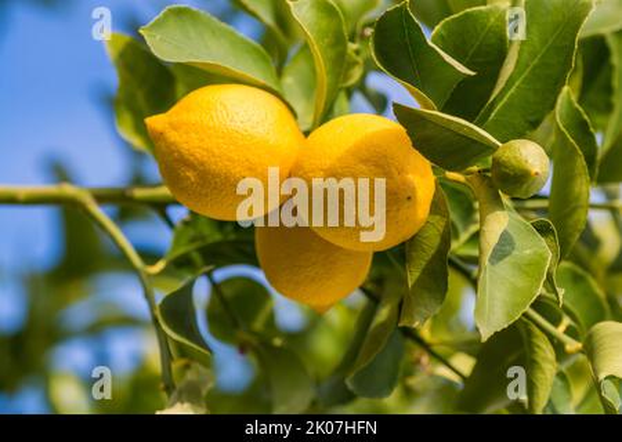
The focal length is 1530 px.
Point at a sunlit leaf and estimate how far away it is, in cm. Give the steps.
Location: (427, 265)
Edges: (415, 326), (440, 187)
Apparent size = √((440 − 415)² + (326 − 187)²) = 141 px
True size ≈ 7.0 cm
Depth = focal length × true size / apparent size = 1530 × 7.0 / 141 = 76.0 cm
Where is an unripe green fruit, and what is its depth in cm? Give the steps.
Location: (520, 169)
Edges: (498, 188), (543, 149)
Apparent size = √((543 − 498)² + (188 − 149)²) = 60 px
True size ≈ 2.8 cm
Depth = focal length × true size / apparent size = 1530 × 2.8 / 60 = 71.4 cm
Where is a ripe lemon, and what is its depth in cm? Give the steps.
Location: (223, 145)
Edges: (161, 170), (293, 118)
Apparent size = √((293 − 161)² + (170 − 118)²) = 142 px
True size ≈ 7.1 cm
Depth = focal length × true size / apparent size = 1530 × 7.1 / 142 = 76.5 cm
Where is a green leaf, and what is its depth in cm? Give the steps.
Location: (568, 181)
Edges: (566, 89), (567, 254)
Apparent size = √((567 − 566)² + (254 − 89)²) = 165 px
True size ≈ 8.6 cm
Depth = focal length × true size / apparent size = 1530 × 8.6 / 165 = 79.7 cm
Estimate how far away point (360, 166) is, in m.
0.728
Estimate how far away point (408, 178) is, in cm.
72.8
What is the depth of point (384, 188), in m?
0.728
